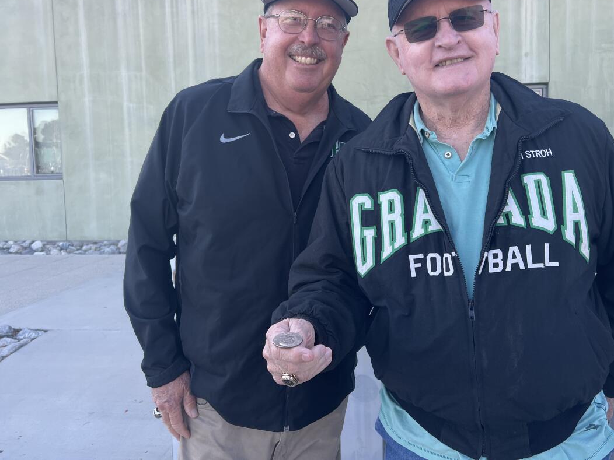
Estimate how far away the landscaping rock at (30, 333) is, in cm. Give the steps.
Edges: (15, 336), (45, 331)
Actual size: about 26.0 cm
Size in the image = sqrt((45 - 15)^2 + (336 - 331)^2) = 30 px
Focal length: about 570 px
Depth = focal length * actual size / size in the image = 570 * 26.0 / 30 = 494.0 cm
